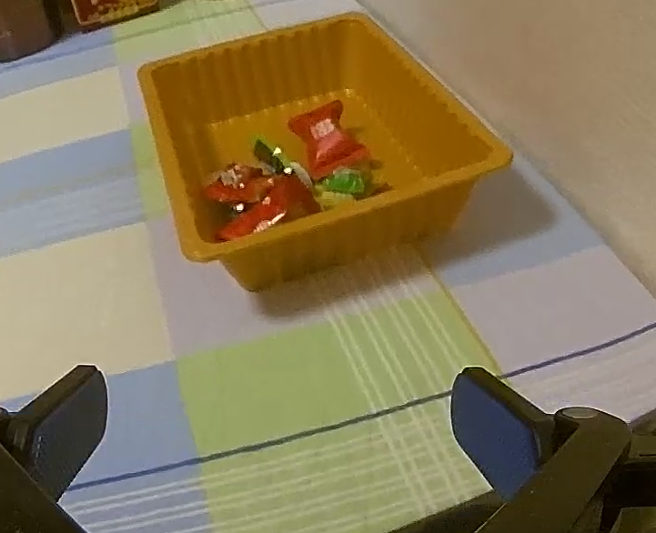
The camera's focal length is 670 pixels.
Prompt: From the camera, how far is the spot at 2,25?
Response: 28.6 inches

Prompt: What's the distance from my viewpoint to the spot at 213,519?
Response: 13.0 inches

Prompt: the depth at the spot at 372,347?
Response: 15.8 inches

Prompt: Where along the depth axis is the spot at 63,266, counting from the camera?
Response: 18.8 inches

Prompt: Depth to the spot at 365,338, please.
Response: 16.1 inches

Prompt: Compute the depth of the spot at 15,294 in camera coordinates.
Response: 18.2 inches

